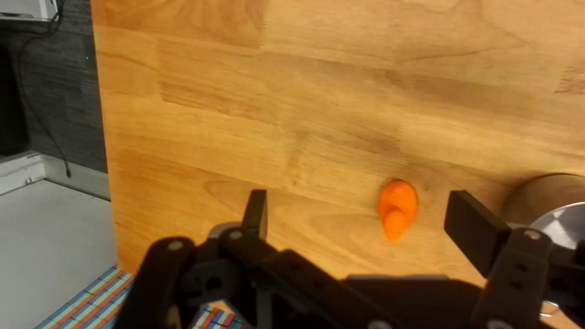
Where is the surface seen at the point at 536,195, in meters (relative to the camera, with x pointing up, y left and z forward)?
(-0.024, -0.201, 0.277)

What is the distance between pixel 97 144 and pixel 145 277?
1746mm

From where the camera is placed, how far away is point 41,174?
1756mm

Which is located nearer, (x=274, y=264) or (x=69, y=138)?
(x=274, y=264)

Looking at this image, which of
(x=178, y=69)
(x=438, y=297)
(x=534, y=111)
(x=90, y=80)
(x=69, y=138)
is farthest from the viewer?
(x=69, y=138)

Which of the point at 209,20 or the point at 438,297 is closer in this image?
the point at 438,297

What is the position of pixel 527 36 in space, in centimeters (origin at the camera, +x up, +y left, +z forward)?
(10.5, -18.8, 27.0)

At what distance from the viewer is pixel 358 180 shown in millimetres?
359

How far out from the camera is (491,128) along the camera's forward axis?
0.301 meters

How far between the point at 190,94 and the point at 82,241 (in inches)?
50.78

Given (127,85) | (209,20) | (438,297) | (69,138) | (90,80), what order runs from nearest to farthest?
1. (438,297)
2. (209,20)
3. (127,85)
4. (90,80)
5. (69,138)

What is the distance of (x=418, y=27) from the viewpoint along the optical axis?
29.3 cm

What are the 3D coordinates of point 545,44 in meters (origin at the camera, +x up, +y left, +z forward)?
(0.097, -0.200, 0.268)

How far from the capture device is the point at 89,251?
1.328 m

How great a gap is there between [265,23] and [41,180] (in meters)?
1.931

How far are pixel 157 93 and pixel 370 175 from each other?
271 mm

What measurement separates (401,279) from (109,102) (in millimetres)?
458

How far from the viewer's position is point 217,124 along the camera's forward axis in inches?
15.50

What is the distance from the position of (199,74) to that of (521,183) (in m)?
0.345

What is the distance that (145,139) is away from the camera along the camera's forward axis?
439 millimetres

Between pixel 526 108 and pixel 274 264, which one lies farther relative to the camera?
pixel 526 108

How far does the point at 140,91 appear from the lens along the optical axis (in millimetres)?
417

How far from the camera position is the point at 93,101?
1505 mm
